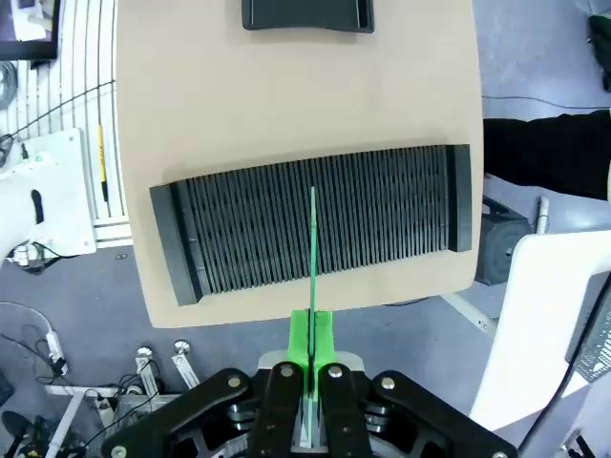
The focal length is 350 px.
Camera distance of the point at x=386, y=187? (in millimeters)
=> around 510 mm
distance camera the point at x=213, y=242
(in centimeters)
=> around 48.5 cm
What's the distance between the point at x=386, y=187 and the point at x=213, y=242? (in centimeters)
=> around 27.2 cm
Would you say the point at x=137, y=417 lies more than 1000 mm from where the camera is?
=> yes
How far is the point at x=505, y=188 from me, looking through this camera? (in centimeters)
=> around 162.9 cm
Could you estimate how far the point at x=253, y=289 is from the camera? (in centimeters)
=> around 53.9 cm
